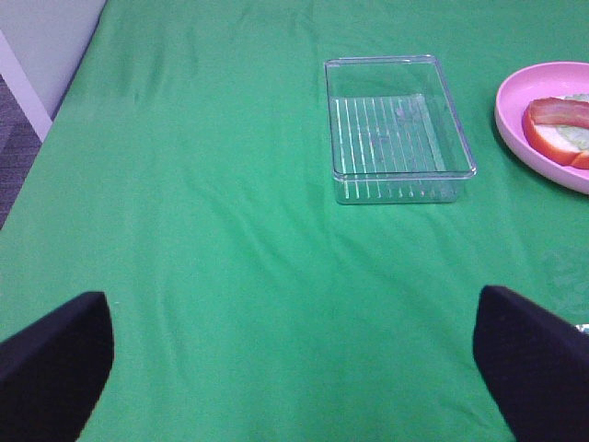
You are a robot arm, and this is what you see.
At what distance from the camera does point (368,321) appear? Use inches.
Roughly 15.0 inches
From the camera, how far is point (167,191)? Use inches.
Roughly 18.8 inches
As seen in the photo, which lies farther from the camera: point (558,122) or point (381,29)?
Point (381,29)
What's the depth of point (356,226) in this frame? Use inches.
Roughly 17.5 inches
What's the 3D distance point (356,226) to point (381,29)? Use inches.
Roughly 14.4 inches
